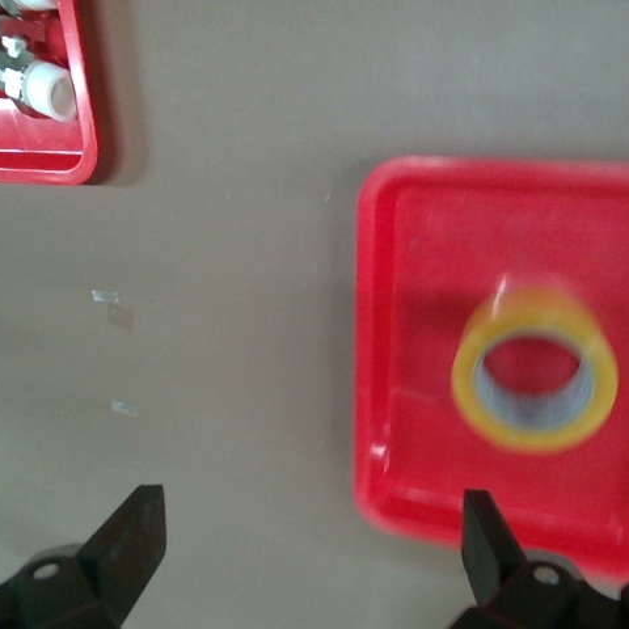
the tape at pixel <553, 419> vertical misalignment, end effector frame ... Down: 4 cm
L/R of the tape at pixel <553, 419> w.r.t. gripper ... Right
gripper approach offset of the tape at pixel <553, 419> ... 20 cm
